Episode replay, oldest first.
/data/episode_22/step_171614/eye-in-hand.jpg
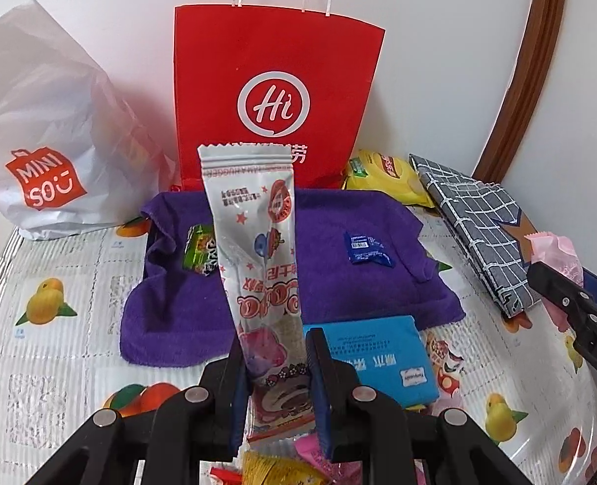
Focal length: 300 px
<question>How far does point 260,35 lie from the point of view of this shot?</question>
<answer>Roughly 0.261 metres</answer>
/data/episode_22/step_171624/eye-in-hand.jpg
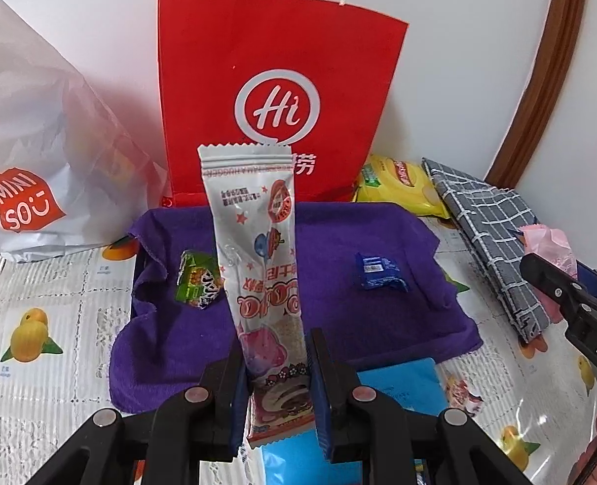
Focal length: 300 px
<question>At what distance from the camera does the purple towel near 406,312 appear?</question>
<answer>Roughly 0.317 metres</answer>
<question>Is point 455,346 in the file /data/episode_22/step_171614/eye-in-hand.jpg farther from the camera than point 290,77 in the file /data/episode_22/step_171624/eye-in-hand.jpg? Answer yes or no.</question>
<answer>Yes</answer>
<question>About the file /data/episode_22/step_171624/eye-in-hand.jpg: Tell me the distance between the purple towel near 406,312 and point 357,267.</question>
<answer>Roughly 0.076 metres</answer>
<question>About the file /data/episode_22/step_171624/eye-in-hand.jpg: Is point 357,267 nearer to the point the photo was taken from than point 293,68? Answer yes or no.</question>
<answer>No</answer>
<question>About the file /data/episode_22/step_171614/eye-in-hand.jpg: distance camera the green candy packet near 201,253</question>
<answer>Roughly 0.298 metres</answer>
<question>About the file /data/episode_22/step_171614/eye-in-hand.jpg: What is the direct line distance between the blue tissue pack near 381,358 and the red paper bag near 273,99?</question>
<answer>Roughly 0.290 metres</answer>
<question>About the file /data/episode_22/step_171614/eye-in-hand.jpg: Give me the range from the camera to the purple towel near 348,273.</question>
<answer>Roughly 0.363 metres</answer>
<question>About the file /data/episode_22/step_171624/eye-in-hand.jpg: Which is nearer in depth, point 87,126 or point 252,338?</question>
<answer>Point 252,338</answer>
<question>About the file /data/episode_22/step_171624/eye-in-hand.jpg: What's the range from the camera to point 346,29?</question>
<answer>Roughly 0.224 metres</answer>
